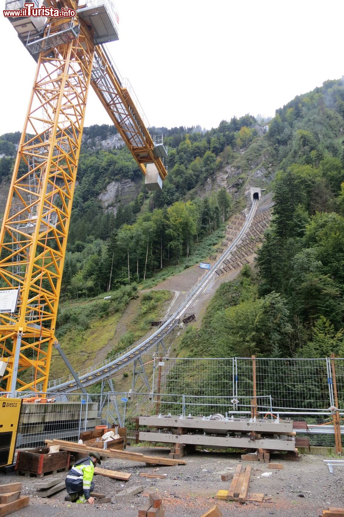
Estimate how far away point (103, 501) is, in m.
5.414
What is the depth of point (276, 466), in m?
7.691
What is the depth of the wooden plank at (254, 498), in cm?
532.0
